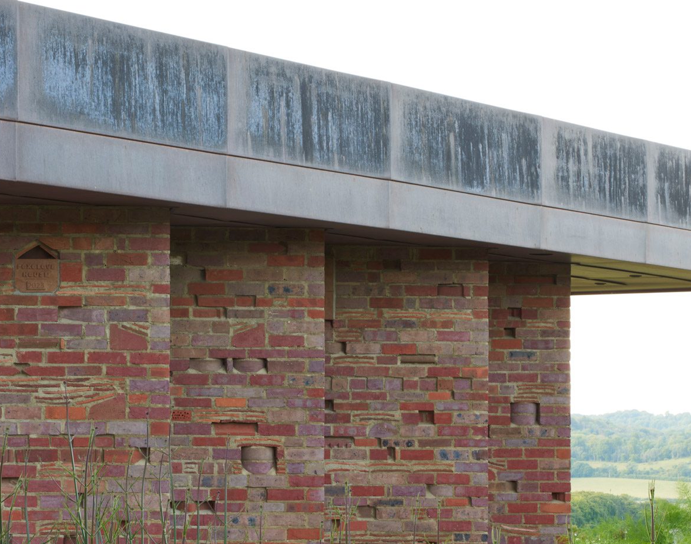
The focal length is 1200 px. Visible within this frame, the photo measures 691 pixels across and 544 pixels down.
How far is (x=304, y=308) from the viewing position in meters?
6.46

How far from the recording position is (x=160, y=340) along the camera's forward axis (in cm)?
577

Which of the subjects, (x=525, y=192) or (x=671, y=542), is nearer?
(x=671, y=542)

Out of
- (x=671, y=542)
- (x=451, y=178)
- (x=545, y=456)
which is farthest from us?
(x=545, y=456)

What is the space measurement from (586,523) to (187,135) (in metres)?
3.50

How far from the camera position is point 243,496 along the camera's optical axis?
20.6ft

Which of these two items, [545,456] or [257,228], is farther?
[545,456]

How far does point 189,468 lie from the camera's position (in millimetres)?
6209

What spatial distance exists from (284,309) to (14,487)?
1741mm

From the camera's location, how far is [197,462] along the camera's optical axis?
6.24 m

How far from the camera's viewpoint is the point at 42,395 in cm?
559

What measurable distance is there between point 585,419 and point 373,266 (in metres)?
39.4

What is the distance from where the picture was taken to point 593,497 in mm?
9900

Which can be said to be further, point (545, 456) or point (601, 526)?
point (545, 456)

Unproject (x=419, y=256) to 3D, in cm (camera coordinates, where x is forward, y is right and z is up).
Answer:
(718, 43, 9)

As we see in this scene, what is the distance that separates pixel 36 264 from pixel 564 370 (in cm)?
387

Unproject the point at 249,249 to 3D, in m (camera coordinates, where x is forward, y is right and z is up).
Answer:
(6.44, -0.51, 0.12)

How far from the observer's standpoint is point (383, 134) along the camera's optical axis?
6464mm

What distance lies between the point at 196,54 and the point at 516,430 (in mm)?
3583

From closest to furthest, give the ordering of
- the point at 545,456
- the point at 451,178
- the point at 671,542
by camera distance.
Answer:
1. the point at 671,542
2. the point at 451,178
3. the point at 545,456

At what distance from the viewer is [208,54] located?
5.77m

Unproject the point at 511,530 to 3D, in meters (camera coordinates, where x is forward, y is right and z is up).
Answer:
(7.93, 1.07, -1.69)

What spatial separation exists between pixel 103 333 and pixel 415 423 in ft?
7.19
